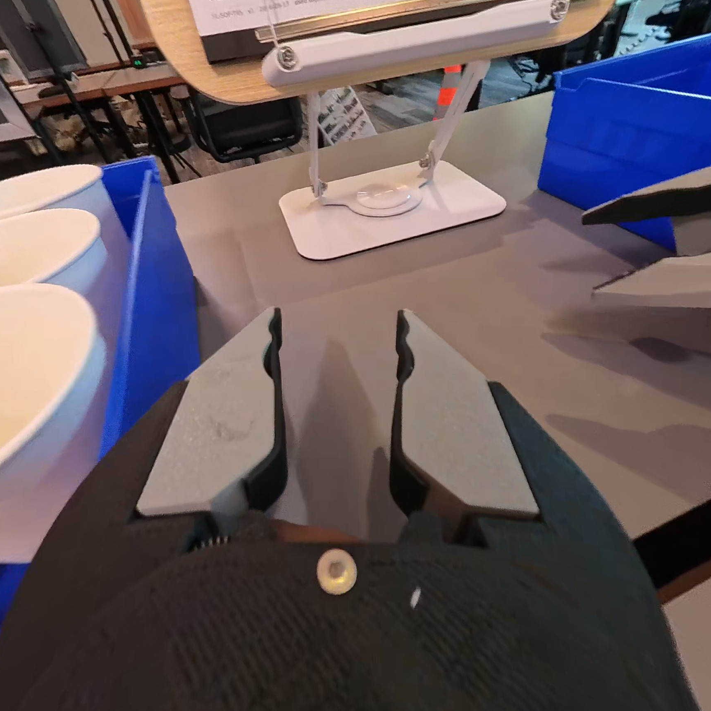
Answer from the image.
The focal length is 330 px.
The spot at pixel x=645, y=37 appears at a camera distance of 3227 millimeters.
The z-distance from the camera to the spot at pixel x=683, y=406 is 195 millimeters.
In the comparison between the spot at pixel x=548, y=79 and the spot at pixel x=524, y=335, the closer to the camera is the spot at pixel x=524, y=335.
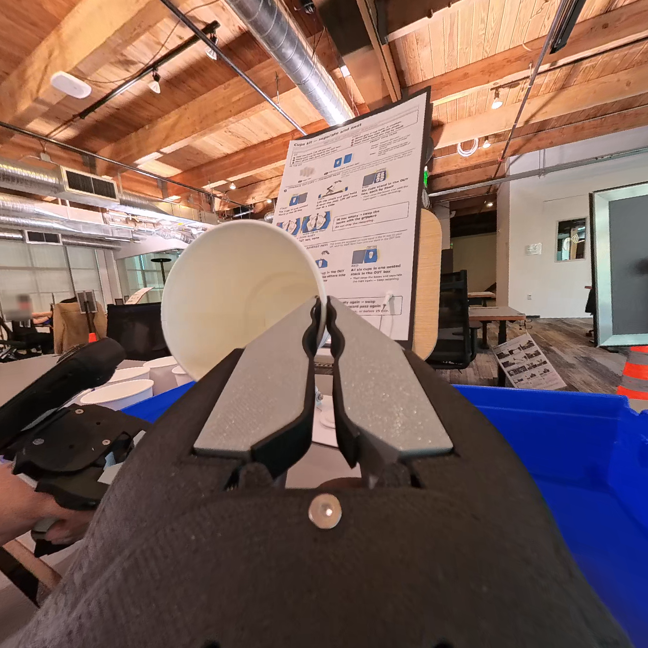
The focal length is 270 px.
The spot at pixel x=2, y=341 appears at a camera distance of 4105 millimeters.
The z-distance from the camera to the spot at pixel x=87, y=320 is 3678 millimeters.
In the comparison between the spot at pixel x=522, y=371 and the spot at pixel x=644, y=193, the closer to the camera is the spot at pixel x=644, y=193.
